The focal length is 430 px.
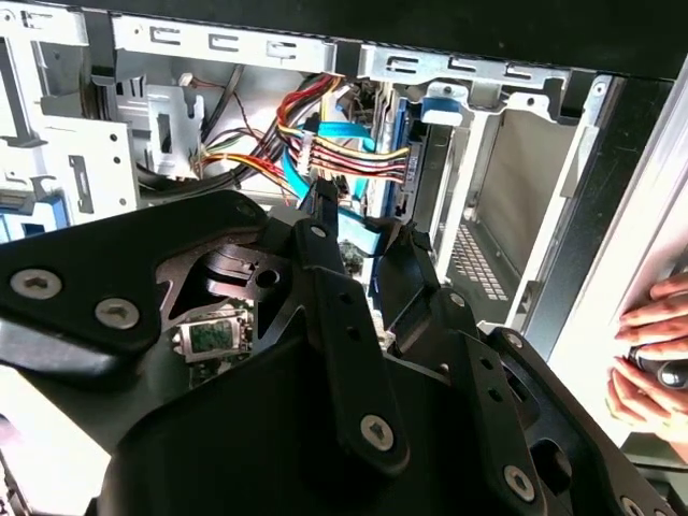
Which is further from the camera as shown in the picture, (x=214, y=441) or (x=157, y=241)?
(x=157, y=241)

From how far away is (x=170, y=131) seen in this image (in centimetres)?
28.7

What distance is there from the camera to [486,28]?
6.03 inches

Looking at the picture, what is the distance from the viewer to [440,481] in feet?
0.23

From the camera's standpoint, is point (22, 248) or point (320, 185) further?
point (320, 185)

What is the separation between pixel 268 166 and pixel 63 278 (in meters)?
0.23

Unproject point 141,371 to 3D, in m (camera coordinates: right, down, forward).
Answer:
(-0.032, 0.018, 0.067)

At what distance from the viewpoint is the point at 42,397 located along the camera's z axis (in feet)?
0.20

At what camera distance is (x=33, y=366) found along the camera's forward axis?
62mm

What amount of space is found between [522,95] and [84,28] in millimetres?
177

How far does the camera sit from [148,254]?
0.08 meters

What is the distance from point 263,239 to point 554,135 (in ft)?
0.63

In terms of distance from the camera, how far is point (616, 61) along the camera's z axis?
158 mm

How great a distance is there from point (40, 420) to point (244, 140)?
0.962 feet

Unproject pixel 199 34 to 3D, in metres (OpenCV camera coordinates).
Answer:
(-0.054, -0.084, 0.160)

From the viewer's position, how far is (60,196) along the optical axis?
0.20 meters

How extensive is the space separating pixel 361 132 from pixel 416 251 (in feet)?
0.40

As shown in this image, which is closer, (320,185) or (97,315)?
(97,315)

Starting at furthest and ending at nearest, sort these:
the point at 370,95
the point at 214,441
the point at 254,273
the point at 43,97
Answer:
the point at 370,95 > the point at 43,97 > the point at 254,273 > the point at 214,441

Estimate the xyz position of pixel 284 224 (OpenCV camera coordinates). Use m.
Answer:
(-0.017, -0.009, 0.122)

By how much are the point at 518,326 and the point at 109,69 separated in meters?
0.22

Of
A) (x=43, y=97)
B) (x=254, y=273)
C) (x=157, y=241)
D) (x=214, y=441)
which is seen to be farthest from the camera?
(x=43, y=97)

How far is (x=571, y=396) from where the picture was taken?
10.3 centimetres
